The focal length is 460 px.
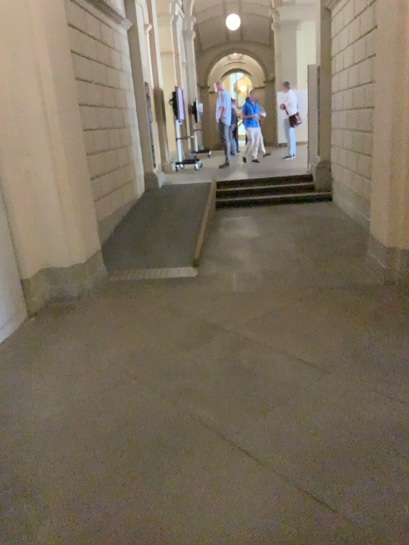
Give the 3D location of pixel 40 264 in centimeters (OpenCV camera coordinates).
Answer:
(-142, -2, 399)

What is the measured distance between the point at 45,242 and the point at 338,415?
110 inches

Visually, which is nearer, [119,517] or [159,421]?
[119,517]

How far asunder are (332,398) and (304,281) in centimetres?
184

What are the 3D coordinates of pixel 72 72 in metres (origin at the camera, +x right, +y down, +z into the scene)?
(-1.17, -1.73, 4.08)

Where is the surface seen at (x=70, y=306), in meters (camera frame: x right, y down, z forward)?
(-1.17, 0.35, 4.00)

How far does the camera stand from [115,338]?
132 inches

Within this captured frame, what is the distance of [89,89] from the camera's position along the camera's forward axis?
4.67 m

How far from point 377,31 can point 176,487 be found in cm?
366

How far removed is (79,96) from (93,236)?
4.31 ft

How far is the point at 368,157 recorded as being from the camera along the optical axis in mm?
4656

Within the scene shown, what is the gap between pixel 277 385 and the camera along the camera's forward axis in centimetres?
261

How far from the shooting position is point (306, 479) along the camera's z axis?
1913mm

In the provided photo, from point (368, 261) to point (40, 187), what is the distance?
121 inches

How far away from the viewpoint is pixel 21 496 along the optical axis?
1.95 m

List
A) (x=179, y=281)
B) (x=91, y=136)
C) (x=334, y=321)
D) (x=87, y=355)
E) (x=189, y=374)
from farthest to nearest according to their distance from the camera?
1. (x=91, y=136)
2. (x=179, y=281)
3. (x=334, y=321)
4. (x=87, y=355)
5. (x=189, y=374)

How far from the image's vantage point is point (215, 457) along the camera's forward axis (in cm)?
208

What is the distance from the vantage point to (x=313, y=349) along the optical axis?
298 centimetres

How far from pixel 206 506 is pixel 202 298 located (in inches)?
90.2

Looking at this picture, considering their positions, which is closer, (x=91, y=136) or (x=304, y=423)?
(x=304, y=423)

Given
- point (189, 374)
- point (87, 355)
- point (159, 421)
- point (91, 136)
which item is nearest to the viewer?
point (159, 421)

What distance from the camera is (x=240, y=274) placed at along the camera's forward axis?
14.7 ft

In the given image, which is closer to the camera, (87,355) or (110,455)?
(110,455)
